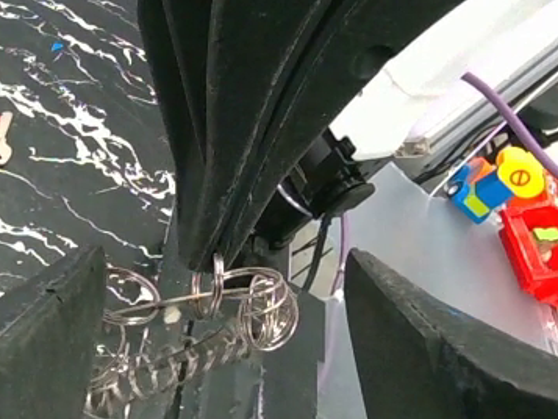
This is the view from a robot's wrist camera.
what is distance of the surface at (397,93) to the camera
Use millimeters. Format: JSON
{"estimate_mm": 418}
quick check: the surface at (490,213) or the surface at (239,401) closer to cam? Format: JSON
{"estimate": "surface at (239,401)"}
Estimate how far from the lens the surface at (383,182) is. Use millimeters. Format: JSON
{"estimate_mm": 779}
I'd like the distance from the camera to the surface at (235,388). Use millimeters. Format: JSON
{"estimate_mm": 452}
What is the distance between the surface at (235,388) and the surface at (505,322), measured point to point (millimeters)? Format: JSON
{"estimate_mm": 444}
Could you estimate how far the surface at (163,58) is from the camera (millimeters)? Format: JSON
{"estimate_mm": 165}
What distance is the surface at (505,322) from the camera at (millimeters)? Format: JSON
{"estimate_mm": 773}
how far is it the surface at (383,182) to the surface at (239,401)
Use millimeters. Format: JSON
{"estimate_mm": 406}
